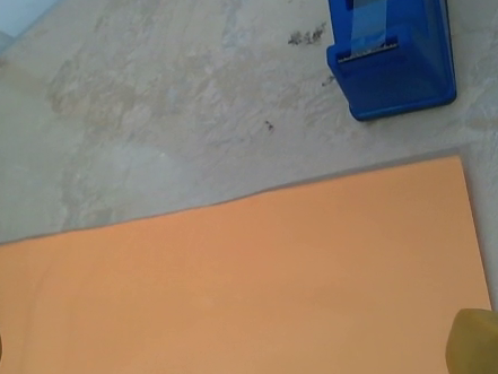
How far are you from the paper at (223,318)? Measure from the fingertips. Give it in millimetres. 229
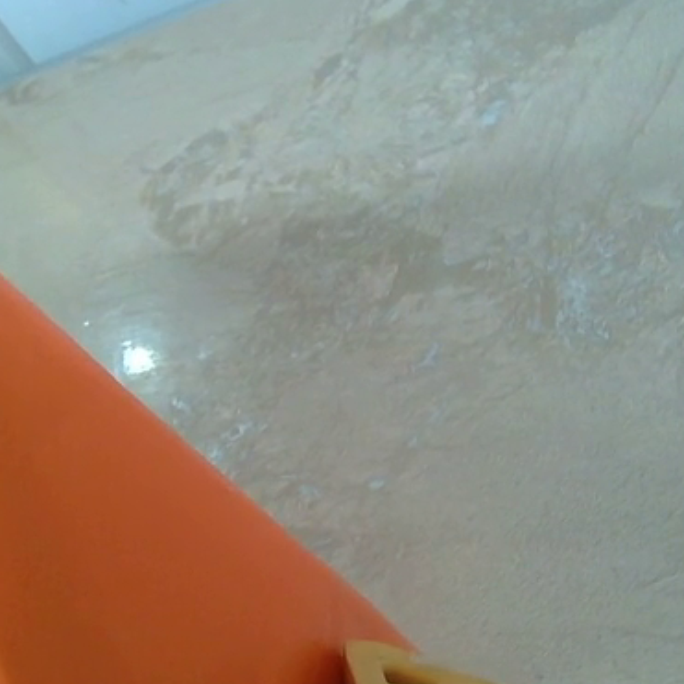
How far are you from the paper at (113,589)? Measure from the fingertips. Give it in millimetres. 33
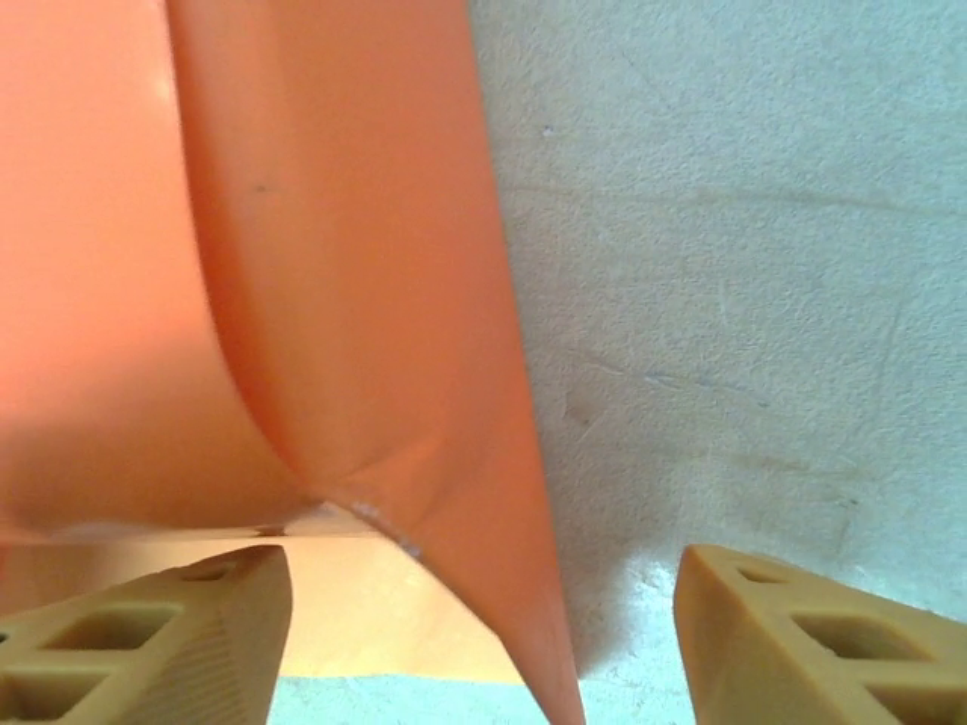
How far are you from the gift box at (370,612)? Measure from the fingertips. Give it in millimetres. 53
